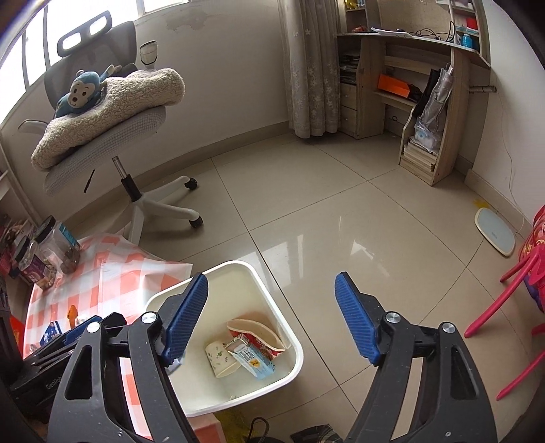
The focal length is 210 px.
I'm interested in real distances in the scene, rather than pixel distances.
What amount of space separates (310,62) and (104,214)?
1.55 m

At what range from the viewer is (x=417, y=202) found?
0.76 metres

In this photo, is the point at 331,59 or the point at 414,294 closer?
the point at 414,294

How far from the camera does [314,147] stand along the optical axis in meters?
1.20

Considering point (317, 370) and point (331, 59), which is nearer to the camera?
point (317, 370)

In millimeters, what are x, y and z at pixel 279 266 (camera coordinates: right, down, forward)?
(21, 138, 655)

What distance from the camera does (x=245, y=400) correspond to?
7.57 inches

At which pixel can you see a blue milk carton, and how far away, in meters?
[254,361], 0.393 meters

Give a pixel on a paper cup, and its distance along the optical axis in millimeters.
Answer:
(218,360), 402 millimeters

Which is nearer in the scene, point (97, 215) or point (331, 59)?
point (331, 59)

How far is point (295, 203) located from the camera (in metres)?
0.86

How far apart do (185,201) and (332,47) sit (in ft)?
3.91

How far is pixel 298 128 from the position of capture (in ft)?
3.88

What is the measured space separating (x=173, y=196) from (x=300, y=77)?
3.108ft

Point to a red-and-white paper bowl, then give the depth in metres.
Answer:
[259, 332], 0.422 metres

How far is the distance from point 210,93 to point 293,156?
2.104ft

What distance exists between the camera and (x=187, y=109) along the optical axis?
41.34 inches

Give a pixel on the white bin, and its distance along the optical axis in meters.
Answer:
(238, 295), 0.388 meters

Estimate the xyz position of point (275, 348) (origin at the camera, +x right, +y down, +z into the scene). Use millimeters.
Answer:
(5, 273, 401)

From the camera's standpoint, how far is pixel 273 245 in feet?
2.35

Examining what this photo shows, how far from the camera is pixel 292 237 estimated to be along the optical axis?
0.73 metres
